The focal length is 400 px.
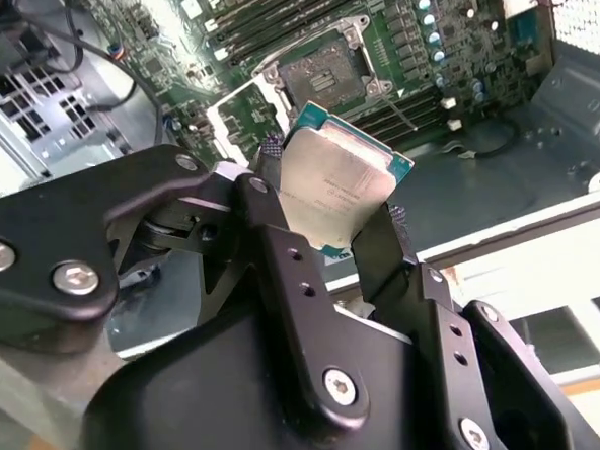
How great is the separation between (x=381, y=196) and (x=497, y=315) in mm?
55

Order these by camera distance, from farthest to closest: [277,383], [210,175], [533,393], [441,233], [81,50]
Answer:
[81,50], [441,233], [210,175], [533,393], [277,383]

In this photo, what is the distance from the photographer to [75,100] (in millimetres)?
353

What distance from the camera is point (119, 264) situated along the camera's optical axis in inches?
3.57

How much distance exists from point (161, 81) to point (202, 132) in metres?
0.054

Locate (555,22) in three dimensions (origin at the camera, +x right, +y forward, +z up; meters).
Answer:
(0.175, 0.272, 0.138)

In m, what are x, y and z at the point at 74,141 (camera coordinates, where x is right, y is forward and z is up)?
(-0.191, 0.335, 0.071)

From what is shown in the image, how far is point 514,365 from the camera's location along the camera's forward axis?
0.319 feet

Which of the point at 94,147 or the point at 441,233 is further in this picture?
the point at 94,147

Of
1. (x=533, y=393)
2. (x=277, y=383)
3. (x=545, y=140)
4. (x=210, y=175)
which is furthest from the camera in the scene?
(x=545, y=140)

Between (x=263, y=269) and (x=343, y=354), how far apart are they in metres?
0.025

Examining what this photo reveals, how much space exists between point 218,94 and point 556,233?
27.3cm

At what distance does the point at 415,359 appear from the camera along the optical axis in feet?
0.291

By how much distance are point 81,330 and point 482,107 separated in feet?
1.186

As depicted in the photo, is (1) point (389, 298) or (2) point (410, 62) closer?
(1) point (389, 298)

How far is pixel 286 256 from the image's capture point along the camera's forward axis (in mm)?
85

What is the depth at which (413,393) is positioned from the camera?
0.079 metres

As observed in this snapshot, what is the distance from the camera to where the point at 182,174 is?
0.325 ft

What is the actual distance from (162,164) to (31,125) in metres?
0.270

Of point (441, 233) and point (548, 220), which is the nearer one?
point (548, 220)

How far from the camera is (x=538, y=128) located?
292mm

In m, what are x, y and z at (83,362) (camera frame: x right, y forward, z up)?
(-0.034, 0.063, -0.022)

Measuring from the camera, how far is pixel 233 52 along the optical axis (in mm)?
320
